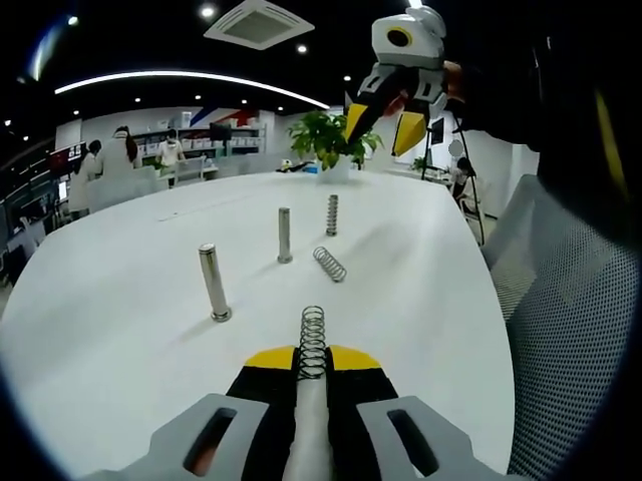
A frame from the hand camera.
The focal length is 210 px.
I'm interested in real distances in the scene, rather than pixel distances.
Q1. I'm wondering how far the point at (223, 126) is from the point at (164, 122). Round it. Use a full sentence.
A1. Measured point to point, the point at (164, 122) and the point at (223, 126) are 194 cm apart.

Q2. Could you estimate how far the point at (420, 152) is from the camera? Round it. Use a full sentence.
A2. From the look of it, the point at (420, 152) is 410 cm from the camera.

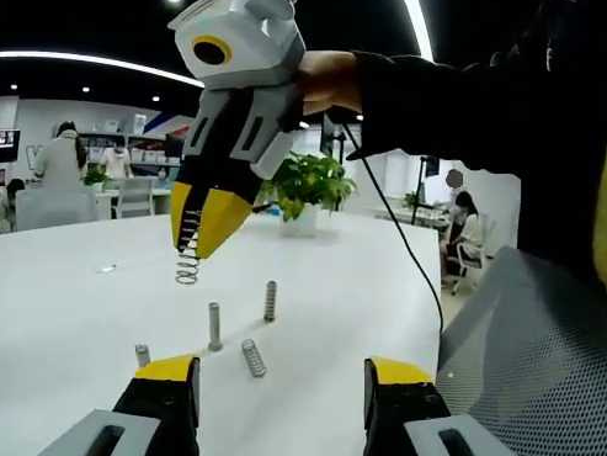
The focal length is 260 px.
Q3. I'm wondering how far the point at (192, 38) is from the point at (286, 213). Round it. Use a full sentence.
A3. Measured point to point, the point at (286, 213) and the point at (192, 38) are 81 cm apart.

Q4. Could you estimate how far the point at (182, 219) is from the camera? Round it. Use a full sentence.
A4. From the look of it, the point at (182, 219) is 17 cm from the camera.

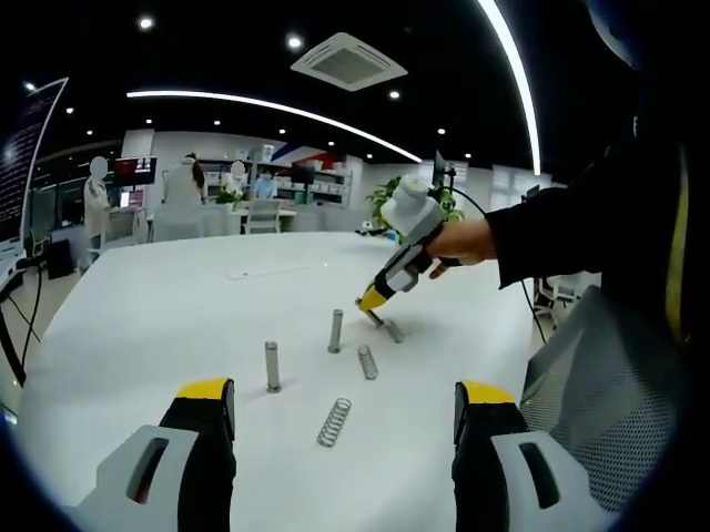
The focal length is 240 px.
Q5. I'm wondering how far the point at (156, 255) is from the point at (214, 181). Round it. Use a full sentence.
A5. Measured point to point, the point at (214, 181) and the point at (156, 255) are 498 cm apart.

Q6. Could you estimate how far the point at (214, 181) is from the camera? Round it. Use a full sentence.
A6. From the look of it, the point at (214, 181) is 442 cm from the camera.

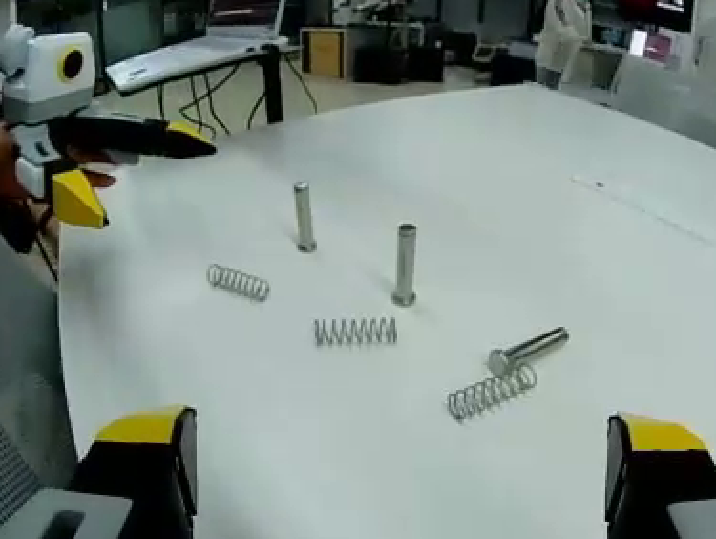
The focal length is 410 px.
Q7. I'm wondering how far the point at (589, 138) is from the point at (130, 236). Round it. Use a full sentence.
A7. Measured point to point, the point at (130, 236) and the point at (589, 138) are 74 cm apart.

Q8. Could you estimate how far the point at (130, 236) is from the camera? Round it. Use a full sentence.
A8. From the look of it, the point at (130, 236) is 37 cm from the camera.

